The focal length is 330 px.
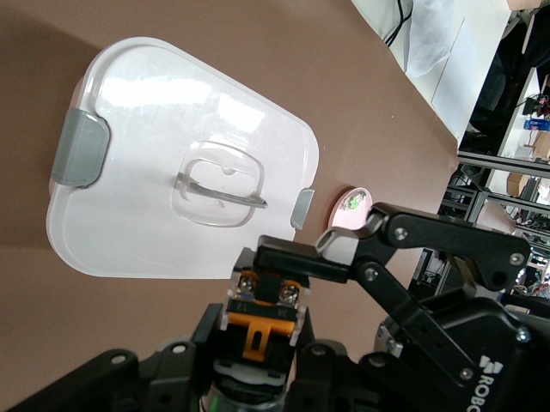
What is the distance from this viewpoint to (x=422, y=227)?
0.146m

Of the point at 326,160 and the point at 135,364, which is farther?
the point at 326,160

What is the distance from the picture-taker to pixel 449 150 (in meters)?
1.286

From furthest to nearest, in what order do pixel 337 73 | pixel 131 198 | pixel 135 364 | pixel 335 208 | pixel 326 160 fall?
pixel 335 208, pixel 326 160, pixel 337 73, pixel 131 198, pixel 135 364

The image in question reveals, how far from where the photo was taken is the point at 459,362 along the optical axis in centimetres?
14.4

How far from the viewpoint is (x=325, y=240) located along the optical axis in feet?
0.480

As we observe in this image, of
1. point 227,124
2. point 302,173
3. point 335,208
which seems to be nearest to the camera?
point 227,124

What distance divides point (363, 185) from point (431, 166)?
17.54 inches

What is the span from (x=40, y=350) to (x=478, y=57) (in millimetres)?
1520

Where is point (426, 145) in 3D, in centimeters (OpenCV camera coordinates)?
(50.4, -21.7, 112.2)

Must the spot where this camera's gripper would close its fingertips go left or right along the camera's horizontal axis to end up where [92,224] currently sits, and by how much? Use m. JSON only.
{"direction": "left", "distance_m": 0.160}

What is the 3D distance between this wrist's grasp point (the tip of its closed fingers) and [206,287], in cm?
48.5

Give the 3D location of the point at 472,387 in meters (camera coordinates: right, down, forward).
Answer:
(0.087, 0.080, 0.148)

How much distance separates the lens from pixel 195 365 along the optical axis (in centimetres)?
11.1

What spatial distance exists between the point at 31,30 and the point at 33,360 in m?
0.415

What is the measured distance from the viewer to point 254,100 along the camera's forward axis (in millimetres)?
393

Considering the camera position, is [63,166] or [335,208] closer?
[63,166]

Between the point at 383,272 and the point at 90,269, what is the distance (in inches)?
11.20

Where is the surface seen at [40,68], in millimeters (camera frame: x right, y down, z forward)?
(-264, -158, 368)

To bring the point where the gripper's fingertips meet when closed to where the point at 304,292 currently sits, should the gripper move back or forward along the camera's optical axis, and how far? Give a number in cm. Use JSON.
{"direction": "back", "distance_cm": 3.5}

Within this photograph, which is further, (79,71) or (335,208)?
(335,208)

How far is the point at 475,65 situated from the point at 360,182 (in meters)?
0.773

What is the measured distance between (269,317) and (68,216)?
24.7cm

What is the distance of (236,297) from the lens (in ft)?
0.413

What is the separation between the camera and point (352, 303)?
1078mm

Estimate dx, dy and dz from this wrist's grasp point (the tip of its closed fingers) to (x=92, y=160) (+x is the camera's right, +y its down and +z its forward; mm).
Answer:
(-151, -105, 123)

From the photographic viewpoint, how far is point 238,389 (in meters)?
0.122
